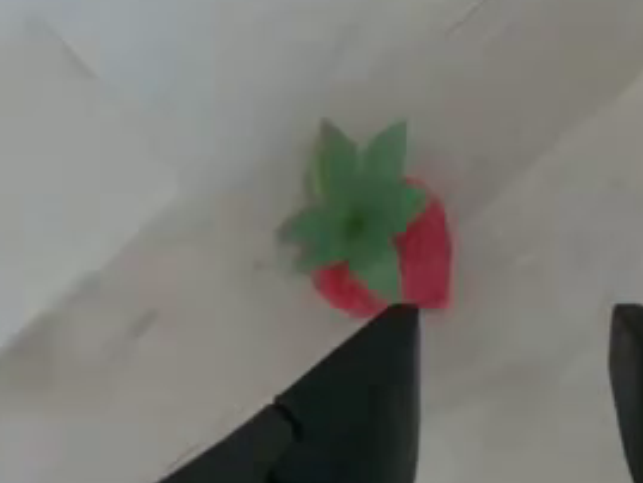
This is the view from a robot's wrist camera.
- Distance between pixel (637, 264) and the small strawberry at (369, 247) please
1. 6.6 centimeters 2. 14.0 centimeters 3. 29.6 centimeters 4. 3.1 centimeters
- 1
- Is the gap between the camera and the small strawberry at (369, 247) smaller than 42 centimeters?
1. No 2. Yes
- 2
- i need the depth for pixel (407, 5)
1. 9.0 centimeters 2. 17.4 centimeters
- 2
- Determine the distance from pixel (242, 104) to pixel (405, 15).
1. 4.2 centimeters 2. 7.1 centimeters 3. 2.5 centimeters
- 1
